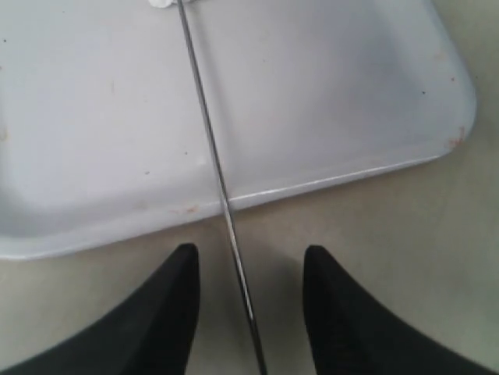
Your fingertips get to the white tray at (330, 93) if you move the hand 31 mm right, 46 mm up and 55 mm forward.
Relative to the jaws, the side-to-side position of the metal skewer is 4 mm left.
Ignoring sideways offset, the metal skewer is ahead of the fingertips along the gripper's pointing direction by 7 mm.
